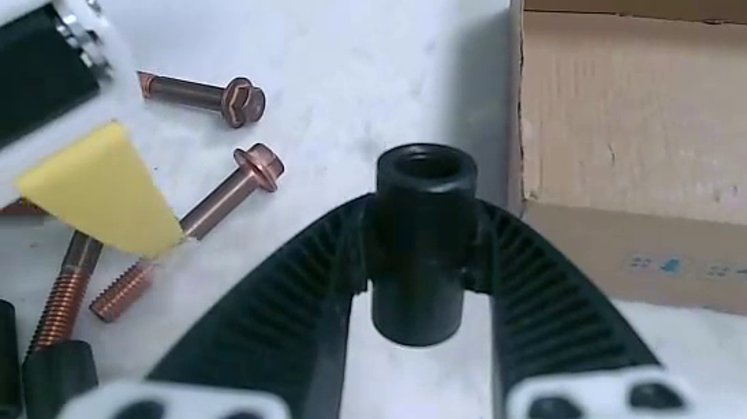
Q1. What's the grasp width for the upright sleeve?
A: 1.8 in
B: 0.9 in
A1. B

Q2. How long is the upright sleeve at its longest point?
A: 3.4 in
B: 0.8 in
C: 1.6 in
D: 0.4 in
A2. C

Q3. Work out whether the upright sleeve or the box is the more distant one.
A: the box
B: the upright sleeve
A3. A

